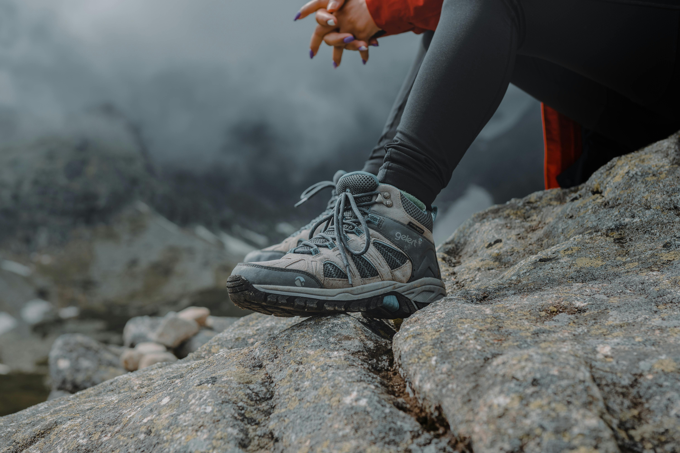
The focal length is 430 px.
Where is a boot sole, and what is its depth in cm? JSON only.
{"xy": [334, 299], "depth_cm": 53.0}
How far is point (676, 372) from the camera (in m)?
0.342
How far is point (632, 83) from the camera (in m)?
0.662
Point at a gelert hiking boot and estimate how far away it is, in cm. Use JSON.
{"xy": [351, 261], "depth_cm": 54.6}
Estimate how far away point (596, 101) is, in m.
0.811
